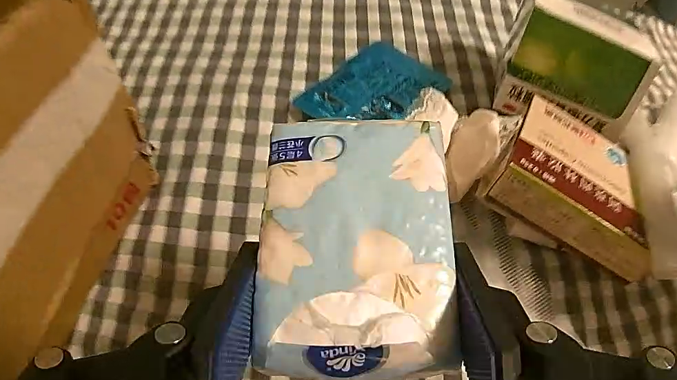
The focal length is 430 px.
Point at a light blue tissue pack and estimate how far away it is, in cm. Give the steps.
Location: (356, 237)
Opposite edges: (258, 252), (453, 252)
Apparent size = 453 - 258 = 195 px
True size: about 4.8 cm
Depth = focal length * true size / apparent size = 430 * 4.8 / 195 = 10.6 cm
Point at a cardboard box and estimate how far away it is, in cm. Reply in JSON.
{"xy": [562, 178], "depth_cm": 19.0}
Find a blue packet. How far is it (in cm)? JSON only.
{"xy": [378, 82], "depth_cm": 28.4}
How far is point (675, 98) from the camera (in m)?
0.27
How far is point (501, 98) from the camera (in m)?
0.25
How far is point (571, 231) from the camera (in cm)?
18.9
